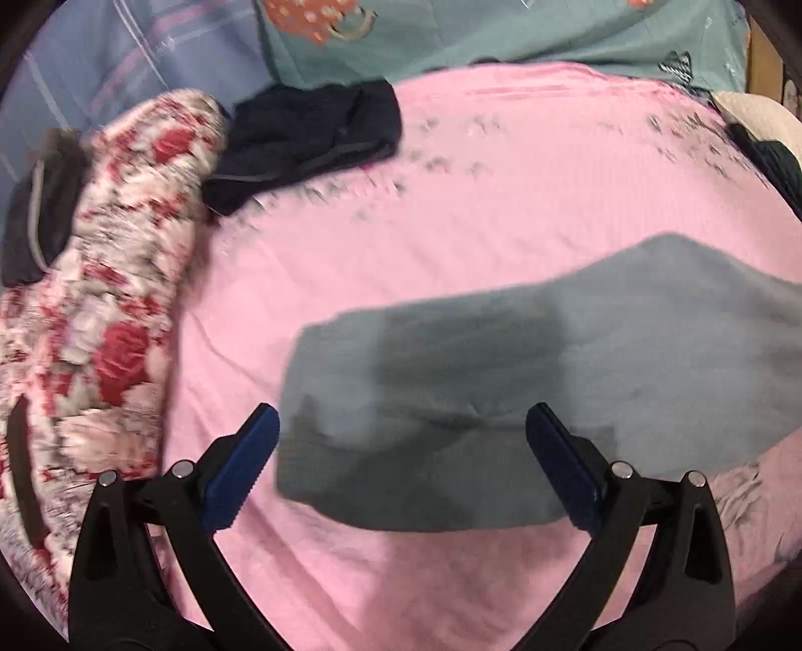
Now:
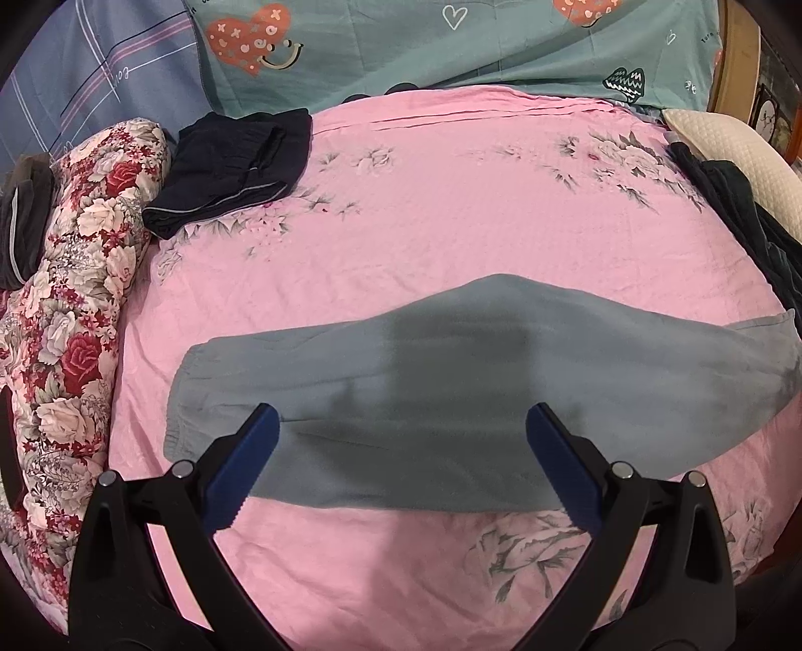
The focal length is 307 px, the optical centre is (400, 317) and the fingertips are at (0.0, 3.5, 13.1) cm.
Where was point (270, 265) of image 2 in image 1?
[396, 228]
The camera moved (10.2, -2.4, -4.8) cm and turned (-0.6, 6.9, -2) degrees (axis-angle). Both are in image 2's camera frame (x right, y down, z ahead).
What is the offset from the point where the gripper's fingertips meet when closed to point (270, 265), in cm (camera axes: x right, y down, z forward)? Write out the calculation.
Match in image 1: (396, 228)
Lens distortion: too large to triangulate
Estimated depth ≈ 28.9 cm
Right of the camera ≈ -13.2 cm
Down from the camera ≈ -5.3 cm
From the fingertips = (right, down, depth) − fingertips = (-13.2, -5.3, 28.9) − (0.0, 3.5, 13.1) = (-13.2, -8.8, 15.8) cm
Would the fingertips close on that exact spot? no
